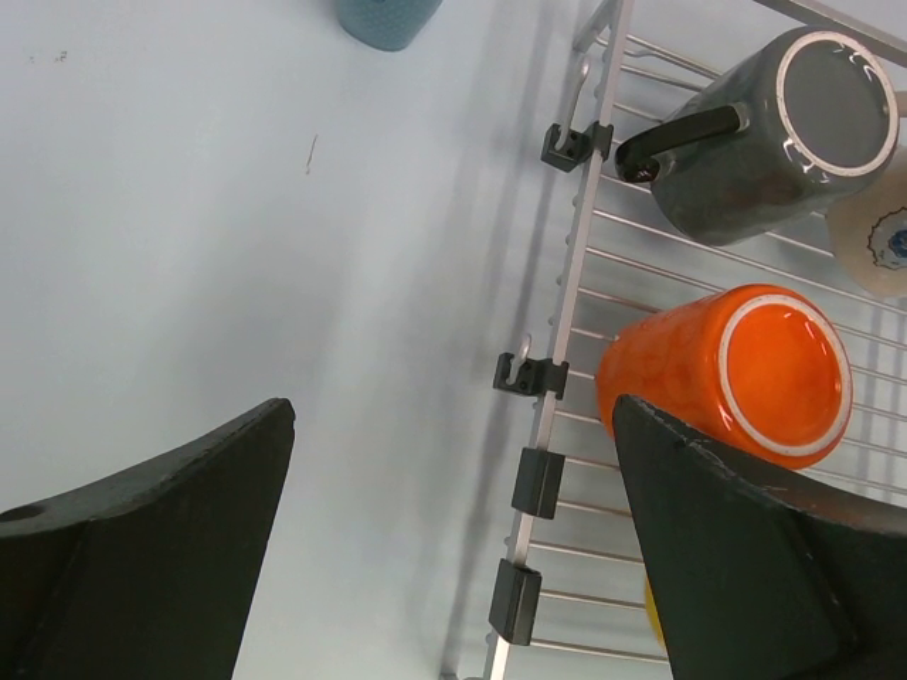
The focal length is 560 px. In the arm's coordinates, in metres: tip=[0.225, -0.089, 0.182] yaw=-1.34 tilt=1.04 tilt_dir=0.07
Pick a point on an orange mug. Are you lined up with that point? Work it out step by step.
Orange mug: at (744, 361)
Where the gripper would land, going straight down: (379, 418)
Error right in the image ≈ 0.141 m
Error up in the image ≈ 0.021 m
Image right, in the arm's axes = (cos(yaw), sin(yaw)) = (cos(-1.34), sin(-1.34)) = (0.229, -0.973)
Image up, in the arm's axes = (-sin(yaw), cos(yaw)) = (0.973, 0.229)
Move = error right × image right + error up × image up = 0.141 × (0.229, -0.973) + 0.021 × (0.973, 0.229) = (0.053, -0.132) m
New position = tip + move = (0.225, -0.089) + (0.053, -0.132) = (0.278, -0.221) m
Distance to move = √(0.053² + (-0.132)²) = 0.142 m
Lined up (within 0.02 m)? 0.142 ≥ 0.02, so no
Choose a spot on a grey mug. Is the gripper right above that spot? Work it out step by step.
Grey mug: at (791, 133)
Where the gripper would land, going straight down: (379, 418)
Error right in the image ≈ 0.169 m
Error up in the image ≈ 0.125 m
Image right, in the arm's axes = (cos(yaw), sin(yaw)) = (cos(-1.34), sin(-1.34)) = (0.229, -0.973)
Image up, in the arm's axes = (-sin(yaw), cos(yaw)) = (0.973, 0.229)
Move = error right × image right + error up × image up = 0.169 × (0.229, -0.973) + 0.125 × (0.973, 0.229) = (0.160, -0.136) m
New position = tip + move = (0.225, -0.089) + (0.160, -0.136) = (0.385, -0.225) m
Distance to move = √(0.160² + (-0.136)²) = 0.210 m
Lined up (within 0.02 m)? 0.210 ≥ 0.02, so no
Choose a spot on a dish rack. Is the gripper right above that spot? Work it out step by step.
Dish rack: at (634, 268)
Where the gripper would land, going straight down: (379, 418)
Error right in the image ≈ 0.167 m
Error up in the image ≈ 0.097 m
Image right, in the arm's axes = (cos(yaw), sin(yaw)) = (cos(-1.34), sin(-1.34)) = (0.229, -0.973)
Image up, in the arm's axes = (-sin(yaw), cos(yaw)) = (0.973, 0.229)
Move = error right × image right + error up × image up = 0.167 × (0.229, -0.973) + 0.097 × (0.973, 0.229) = (0.133, -0.140) m
New position = tip + move = (0.225, -0.089) + (0.133, -0.140) = (0.358, -0.229) m
Distance to move = √(0.133² + (-0.140)²) = 0.193 m
Lined up (within 0.02 m)? 0.193 ≥ 0.02, so no
